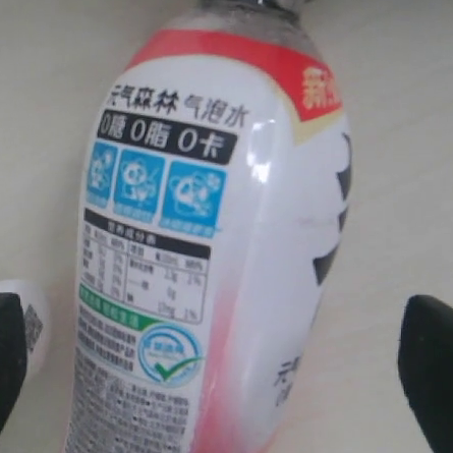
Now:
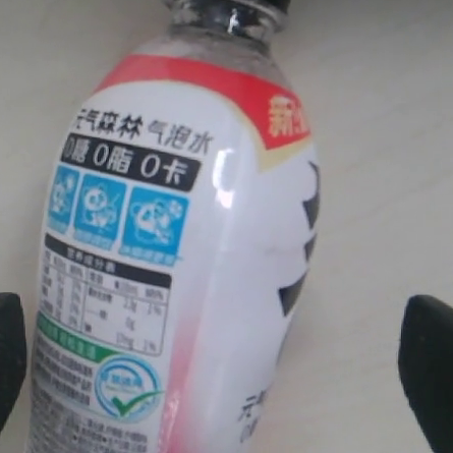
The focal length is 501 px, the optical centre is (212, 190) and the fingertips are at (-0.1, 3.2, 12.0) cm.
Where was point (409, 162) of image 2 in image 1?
[438, 132]
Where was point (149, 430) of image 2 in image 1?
[190, 394]
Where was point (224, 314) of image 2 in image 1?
[261, 284]
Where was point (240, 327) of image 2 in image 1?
[277, 296]
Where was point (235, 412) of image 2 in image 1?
[271, 377]
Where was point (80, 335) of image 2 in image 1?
[123, 305]
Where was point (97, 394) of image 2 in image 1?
[140, 360]
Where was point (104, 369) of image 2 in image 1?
[147, 336]
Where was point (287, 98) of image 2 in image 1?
[320, 69]
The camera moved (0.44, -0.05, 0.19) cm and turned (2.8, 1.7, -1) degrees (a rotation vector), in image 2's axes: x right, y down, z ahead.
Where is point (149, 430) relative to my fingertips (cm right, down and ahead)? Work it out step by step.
In image 1: (190, 394)
Lens distortion: small
Corrected for the turn = (190, 394) rotated by (-2.8, -1.7, 1) degrees = (171, 423)
Parallax in x = 171 - 149 = 22 px
Pixels from centre = 171 - 212 = -41 px
Depth = (focal length · move right - pixels from centre · move ahead) / parallax = (501 · 0.44 - (-41) · 0.19) / 22 = (220.44 - (-7.79)) / 22 = 228.23 / 22 = 10.4 cm
Right of the camera = (x - centre x) · depth / focal length = (149 - 212) · 10.4 / 501 = -1.3 cm
Down from the camera = (y - centre y) · depth / focal length = (430 - 190) · 10.4 / 501 = 5.0 cm
From the fingertips = (right, down, depth) - fingertips = (-1.3, 5.0, 10.4) - (-0.1, 3.2, 12.0) = (-1.2, 1.8, -1.6) cm
Between the fingers? maybe
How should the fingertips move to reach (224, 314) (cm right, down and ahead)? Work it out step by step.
In image 1: (261, 284)
Lens distortion: small
Corrected for the turn = (261, 284) rotated by (-2.8, -1.7, 1) degrees = (245, 310)
Parallax in x = 245 - 224 = 21 px
Pixels from centre = 245 - 212 = 33 px
Depth = (focal length · move right - pixels from centre · move ahead) / parallax = (501 · 0.44 - 33 · 0.19) / 21 = (220.44 - 6.27) / 21 = 214.17 / 21 = 10.2 cm
Right of the camera = (x - centre x) · depth / focal length = (224 - 212) · 10.2 / 501 = 0.2 cm
Down from the camera = (y - centre y) · depth / focal length = (314 - 190) · 10.2 / 501 = 2.5 cm
From the fingertips = (right, down, depth) - fingertips = (0.2, 2.5, 10.2) - (-0.1, 3.2, 12.0) = (0.3, -0.7, -1.8) cm
Between the fingers? maybe
